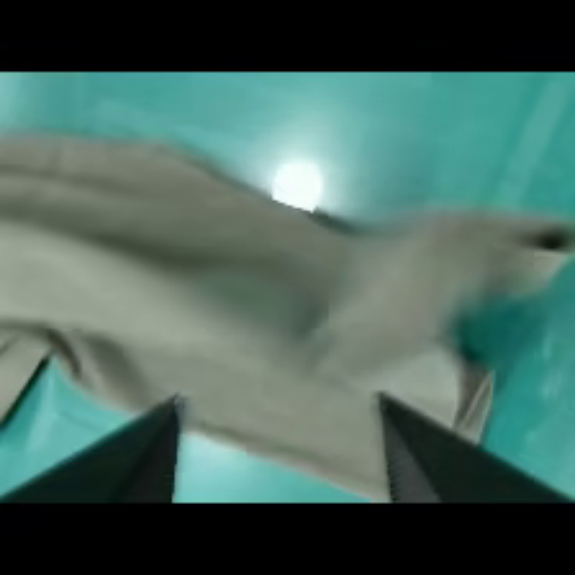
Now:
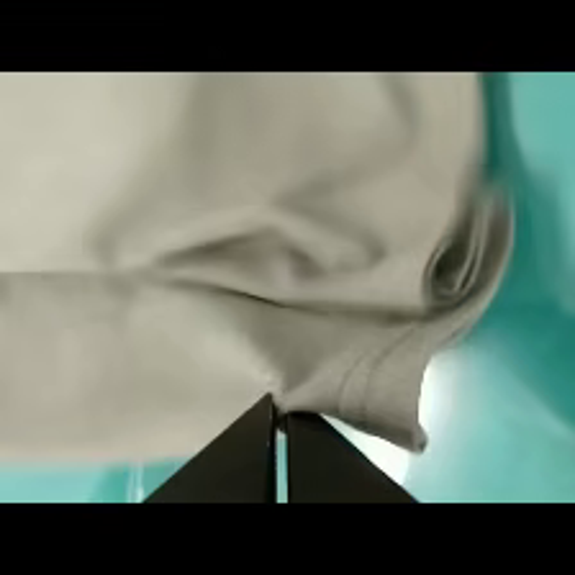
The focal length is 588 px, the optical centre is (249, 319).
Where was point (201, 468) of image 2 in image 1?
on the gripper
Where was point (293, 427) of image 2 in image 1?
on the gripper
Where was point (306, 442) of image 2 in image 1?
on the gripper
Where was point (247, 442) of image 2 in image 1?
on the gripper
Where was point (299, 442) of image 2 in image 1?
on the gripper
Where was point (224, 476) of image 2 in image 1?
on the gripper
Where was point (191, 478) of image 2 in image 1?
on the gripper
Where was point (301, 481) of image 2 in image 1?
on the gripper
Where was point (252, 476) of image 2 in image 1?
on the gripper
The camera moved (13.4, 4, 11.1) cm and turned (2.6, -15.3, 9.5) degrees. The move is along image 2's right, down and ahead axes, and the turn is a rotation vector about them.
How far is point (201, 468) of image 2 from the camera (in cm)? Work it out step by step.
Match in image 1: it moves with the camera, so can't triangulate
Estimated depth ~ 11.8 cm
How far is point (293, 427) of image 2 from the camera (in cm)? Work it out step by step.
Match in image 1: it moves with the camera, so can't triangulate
Estimated depth ~ 14.1 cm
